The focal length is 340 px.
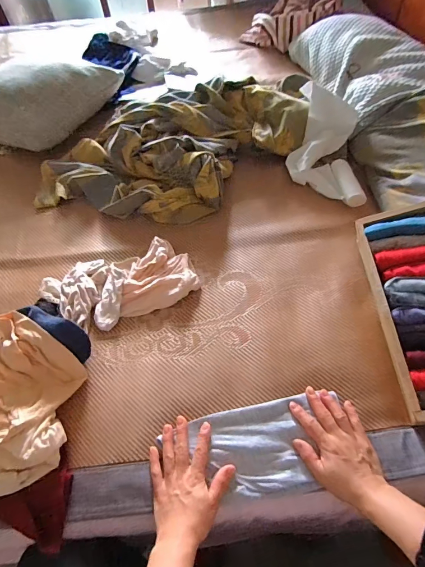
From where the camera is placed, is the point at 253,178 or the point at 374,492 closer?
the point at 374,492

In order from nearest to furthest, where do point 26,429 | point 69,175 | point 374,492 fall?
point 374,492 → point 26,429 → point 69,175

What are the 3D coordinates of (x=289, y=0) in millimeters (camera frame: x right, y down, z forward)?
(295, -1089, 1307)

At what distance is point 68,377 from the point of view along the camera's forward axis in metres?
0.581

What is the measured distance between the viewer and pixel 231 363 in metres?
0.602

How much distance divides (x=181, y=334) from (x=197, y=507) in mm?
276

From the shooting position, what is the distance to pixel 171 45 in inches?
53.40

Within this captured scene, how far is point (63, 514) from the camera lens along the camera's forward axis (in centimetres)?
49.7

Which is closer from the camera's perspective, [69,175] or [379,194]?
[379,194]

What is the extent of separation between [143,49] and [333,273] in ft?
3.892

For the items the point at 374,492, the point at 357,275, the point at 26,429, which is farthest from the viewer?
the point at 357,275

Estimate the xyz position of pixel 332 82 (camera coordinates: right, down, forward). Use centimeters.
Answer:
(36.1, -60.4, 102.1)

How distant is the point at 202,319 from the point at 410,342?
0.358m

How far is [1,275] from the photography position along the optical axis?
2.447 feet

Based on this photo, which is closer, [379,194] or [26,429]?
[26,429]

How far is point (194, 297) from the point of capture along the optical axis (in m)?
0.682

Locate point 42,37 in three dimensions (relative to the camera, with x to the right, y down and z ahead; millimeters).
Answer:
(-737, -1066, 1472)

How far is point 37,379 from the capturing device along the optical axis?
0.561m

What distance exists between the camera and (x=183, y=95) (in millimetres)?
991

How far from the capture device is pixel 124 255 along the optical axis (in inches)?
30.47

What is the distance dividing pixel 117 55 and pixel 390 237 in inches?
46.55

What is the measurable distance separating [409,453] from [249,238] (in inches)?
19.40

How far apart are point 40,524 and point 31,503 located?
0.031m
